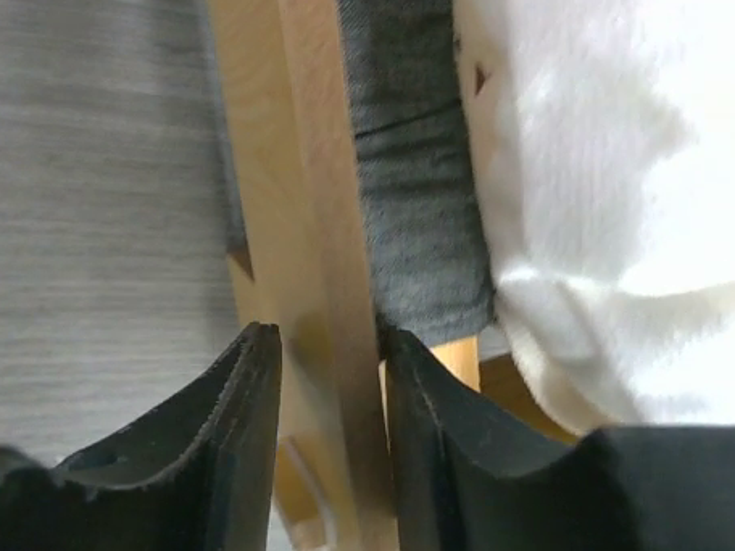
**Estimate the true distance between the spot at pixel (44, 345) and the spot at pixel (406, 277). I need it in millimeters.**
124 mm

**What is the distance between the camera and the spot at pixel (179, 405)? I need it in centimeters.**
9.5 cm

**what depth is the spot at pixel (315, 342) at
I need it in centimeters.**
13.0 cm

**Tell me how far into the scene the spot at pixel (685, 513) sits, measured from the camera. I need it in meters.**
0.033 m

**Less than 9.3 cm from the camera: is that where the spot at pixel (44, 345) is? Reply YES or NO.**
NO

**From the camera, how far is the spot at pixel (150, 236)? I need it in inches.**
8.0 in

